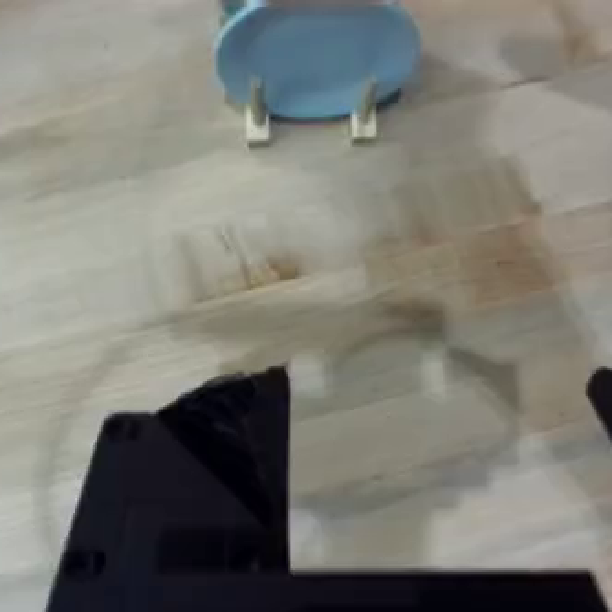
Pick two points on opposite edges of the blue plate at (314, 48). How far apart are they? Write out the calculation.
Physical size ≈ 11.3 cm
Opposite edges: (216, 58), (416, 61)
Size in pixels = √((416 - 216)² + (61 - 58)²) = 200 px
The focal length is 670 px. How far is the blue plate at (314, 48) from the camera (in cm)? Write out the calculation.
Depth = focal length × physical size / size in pixels = 670 × 11.3 / 200 = 37.9 cm
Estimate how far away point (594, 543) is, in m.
0.44
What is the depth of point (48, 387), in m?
0.43
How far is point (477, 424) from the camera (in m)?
0.44
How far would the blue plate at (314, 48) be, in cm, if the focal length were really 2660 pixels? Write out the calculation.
Depth = focal length × physical size / size in pixels = 2660 × 11.3 / 200 = 150.3 cm
